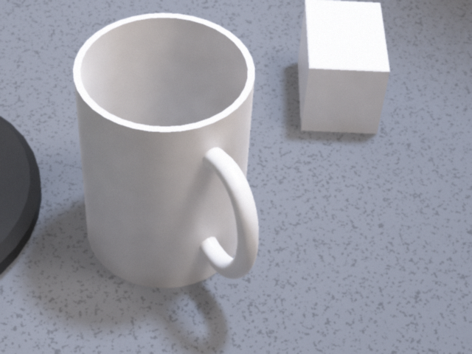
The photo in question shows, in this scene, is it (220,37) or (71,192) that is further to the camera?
(71,192)

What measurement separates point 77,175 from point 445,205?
8.18 inches

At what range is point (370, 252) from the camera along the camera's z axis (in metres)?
0.545

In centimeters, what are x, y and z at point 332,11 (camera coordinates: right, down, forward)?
(5.7, -9.9, 60.7)

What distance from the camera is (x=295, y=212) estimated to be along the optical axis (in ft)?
1.845

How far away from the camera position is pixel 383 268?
0.538 metres

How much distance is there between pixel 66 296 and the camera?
0.515 m

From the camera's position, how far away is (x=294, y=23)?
2.223 ft

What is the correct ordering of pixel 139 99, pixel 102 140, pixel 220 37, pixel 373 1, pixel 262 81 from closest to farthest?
pixel 102 140
pixel 220 37
pixel 139 99
pixel 262 81
pixel 373 1

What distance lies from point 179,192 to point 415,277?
14.3cm

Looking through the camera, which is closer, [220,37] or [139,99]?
[220,37]

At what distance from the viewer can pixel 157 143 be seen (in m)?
0.447

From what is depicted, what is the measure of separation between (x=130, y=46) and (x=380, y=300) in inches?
7.13

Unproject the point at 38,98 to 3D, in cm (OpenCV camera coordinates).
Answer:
(-11.9, -4.7, 61.6)

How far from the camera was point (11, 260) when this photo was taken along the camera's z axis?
1.708 feet

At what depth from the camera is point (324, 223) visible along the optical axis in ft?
1.828

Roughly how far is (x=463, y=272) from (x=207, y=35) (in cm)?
18.4
